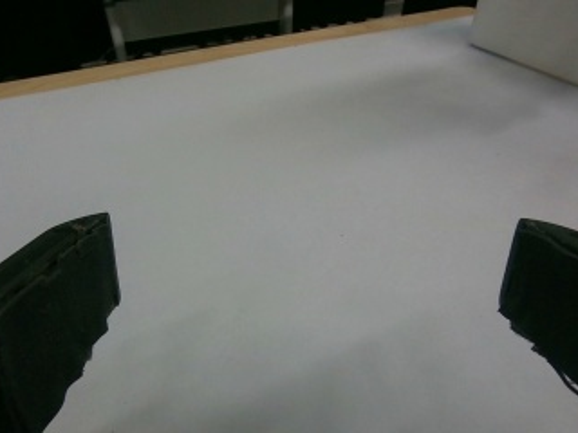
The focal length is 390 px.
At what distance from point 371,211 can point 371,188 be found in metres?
0.023

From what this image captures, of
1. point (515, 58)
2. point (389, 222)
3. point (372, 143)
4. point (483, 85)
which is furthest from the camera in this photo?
point (515, 58)

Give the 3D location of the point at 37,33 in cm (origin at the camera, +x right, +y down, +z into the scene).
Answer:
(-94.1, -68.5, 141.6)

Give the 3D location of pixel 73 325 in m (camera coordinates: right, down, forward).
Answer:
(-0.040, 0.020, 0.071)

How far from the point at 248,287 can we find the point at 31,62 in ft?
5.894

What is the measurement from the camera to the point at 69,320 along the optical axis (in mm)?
71

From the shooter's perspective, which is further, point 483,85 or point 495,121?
point 483,85

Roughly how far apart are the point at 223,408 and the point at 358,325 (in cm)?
6.8

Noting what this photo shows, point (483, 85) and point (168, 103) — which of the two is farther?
point (483, 85)

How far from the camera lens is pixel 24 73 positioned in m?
1.568

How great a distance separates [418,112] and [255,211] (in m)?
0.184

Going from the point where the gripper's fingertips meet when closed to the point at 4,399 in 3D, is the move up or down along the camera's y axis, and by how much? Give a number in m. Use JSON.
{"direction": "down", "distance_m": 0.020}

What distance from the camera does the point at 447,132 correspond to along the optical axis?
1.014ft

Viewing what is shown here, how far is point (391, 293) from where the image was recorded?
191 mm

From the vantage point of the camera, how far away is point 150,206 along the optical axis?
23.2 cm

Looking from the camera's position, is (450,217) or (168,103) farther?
(168,103)

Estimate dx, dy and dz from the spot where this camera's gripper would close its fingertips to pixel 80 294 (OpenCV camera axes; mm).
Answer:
(-45, 8, -40)

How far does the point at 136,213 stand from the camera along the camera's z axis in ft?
0.743

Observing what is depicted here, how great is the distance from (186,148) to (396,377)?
203 millimetres

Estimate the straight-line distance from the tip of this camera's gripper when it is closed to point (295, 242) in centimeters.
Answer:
10.0

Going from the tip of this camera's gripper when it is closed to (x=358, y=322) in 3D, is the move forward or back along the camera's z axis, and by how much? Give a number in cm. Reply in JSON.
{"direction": "forward", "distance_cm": 6.4}

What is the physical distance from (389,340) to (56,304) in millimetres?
140

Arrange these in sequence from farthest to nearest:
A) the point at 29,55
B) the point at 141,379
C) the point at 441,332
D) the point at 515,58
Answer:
the point at 29,55 → the point at 515,58 → the point at 441,332 → the point at 141,379

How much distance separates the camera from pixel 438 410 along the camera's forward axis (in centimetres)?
15.0

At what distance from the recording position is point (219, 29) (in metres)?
1.728

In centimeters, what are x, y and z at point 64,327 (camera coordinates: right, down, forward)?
(-4.1, 2.0, 6.9)

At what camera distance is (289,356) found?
164mm
